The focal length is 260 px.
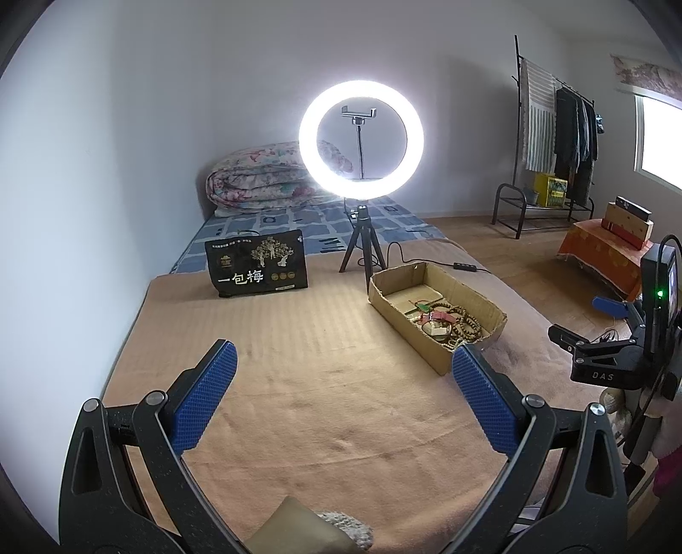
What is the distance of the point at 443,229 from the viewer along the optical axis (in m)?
1.87

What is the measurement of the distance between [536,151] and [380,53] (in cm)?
143.3

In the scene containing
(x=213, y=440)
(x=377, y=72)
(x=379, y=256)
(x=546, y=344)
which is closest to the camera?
(x=213, y=440)

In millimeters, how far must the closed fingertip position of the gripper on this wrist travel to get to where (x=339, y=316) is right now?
419

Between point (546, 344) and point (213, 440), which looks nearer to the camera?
point (213, 440)

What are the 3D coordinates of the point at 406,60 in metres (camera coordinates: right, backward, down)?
(0.471, -1.427, -1.523)

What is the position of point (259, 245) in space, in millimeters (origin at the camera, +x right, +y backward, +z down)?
(-188, -582, -56)

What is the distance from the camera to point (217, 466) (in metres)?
0.26

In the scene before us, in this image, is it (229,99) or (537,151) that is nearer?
(229,99)

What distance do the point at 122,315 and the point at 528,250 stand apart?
2191mm

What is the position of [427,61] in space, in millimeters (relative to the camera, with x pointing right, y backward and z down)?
(649, -1444, -1577)

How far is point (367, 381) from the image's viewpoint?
40.0cm

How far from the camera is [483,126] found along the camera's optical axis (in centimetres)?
178.5

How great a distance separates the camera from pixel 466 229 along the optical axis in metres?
1.89

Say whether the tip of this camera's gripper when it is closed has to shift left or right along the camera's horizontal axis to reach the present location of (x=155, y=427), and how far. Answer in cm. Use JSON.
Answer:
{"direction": "left", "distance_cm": 5.4}

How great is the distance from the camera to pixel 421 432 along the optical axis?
30.9 centimetres

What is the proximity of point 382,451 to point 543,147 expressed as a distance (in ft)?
7.92

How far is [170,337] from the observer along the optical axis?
18.60 inches

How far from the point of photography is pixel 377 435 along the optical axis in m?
0.31

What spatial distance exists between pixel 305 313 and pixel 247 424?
280 millimetres

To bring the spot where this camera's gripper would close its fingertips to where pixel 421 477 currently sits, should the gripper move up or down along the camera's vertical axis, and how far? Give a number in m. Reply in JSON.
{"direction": "down", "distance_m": 0.232}

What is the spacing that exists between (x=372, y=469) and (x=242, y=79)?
189.4 centimetres

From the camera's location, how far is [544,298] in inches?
42.09

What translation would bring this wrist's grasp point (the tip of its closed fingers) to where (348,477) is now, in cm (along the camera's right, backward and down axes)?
(0.8, -12.8, 23.1)

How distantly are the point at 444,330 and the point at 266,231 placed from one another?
79.8 cm

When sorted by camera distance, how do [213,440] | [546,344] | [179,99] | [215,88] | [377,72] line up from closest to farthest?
[213,440] → [546,344] → [179,99] → [215,88] → [377,72]

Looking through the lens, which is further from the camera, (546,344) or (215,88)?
(215,88)
